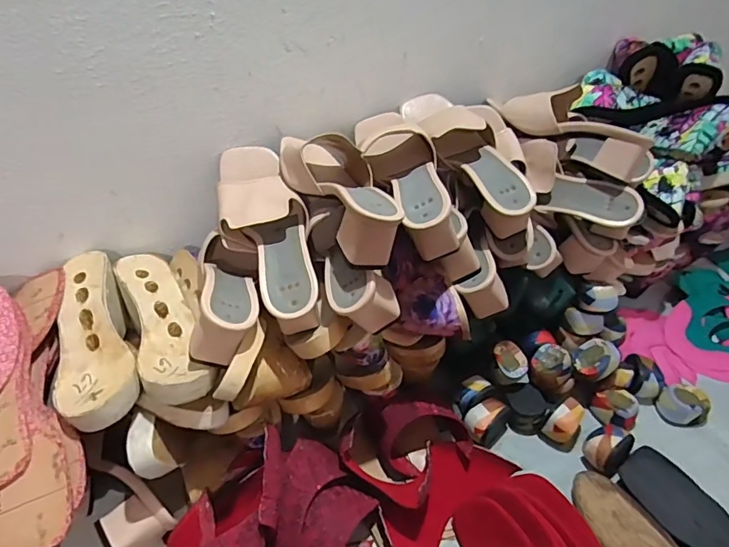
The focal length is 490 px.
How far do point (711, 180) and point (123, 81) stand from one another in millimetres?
868

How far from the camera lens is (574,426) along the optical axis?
2.148 ft

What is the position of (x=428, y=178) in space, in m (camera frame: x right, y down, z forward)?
(0.072, -0.106, 0.553)

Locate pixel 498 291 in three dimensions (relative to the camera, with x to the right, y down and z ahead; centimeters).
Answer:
(16.5, 2.3, 60.6)

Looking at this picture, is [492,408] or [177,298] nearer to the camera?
[177,298]

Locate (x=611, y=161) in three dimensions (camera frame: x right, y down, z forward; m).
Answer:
(0.315, -0.143, 0.630)

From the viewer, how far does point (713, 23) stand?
50.38 inches

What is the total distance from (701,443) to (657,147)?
1.505 ft

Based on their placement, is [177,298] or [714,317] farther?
[714,317]

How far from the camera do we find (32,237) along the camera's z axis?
1.867 feet

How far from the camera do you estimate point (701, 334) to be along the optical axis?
31.87 inches

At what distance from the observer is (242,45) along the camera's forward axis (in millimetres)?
556

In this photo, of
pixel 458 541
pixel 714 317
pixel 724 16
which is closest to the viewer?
pixel 458 541

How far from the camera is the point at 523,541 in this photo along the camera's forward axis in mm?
508

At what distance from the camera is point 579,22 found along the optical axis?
0.845m

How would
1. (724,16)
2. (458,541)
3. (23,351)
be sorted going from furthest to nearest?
(724,16), (458,541), (23,351)

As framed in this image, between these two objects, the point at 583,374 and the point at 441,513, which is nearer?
the point at 441,513

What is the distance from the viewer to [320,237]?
0.639 meters

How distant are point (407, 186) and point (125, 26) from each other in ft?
1.081

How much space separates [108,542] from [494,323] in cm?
52.5

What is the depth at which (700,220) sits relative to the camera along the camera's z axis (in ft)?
2.689

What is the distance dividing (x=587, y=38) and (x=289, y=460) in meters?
0.825

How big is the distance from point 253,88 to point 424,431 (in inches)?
18.99
